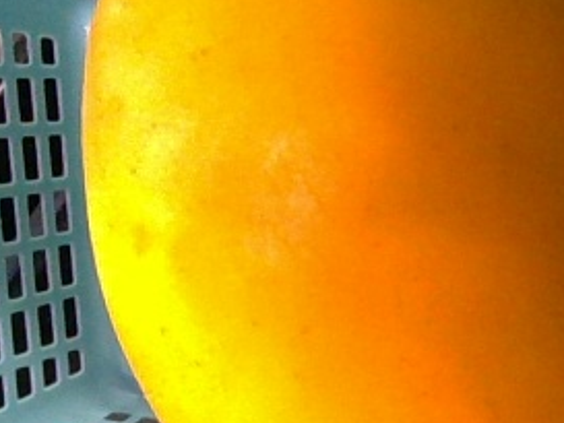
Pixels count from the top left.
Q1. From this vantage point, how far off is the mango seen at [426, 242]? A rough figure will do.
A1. 6 centimetres

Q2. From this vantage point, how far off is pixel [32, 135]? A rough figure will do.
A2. 38 centimetres

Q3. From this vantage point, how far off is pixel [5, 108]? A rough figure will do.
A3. 38 centimetres

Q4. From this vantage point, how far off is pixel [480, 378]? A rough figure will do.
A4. 6 centimetres

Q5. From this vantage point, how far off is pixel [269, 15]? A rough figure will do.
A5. 6 centimetres

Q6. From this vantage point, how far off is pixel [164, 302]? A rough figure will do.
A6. 7 centimetres

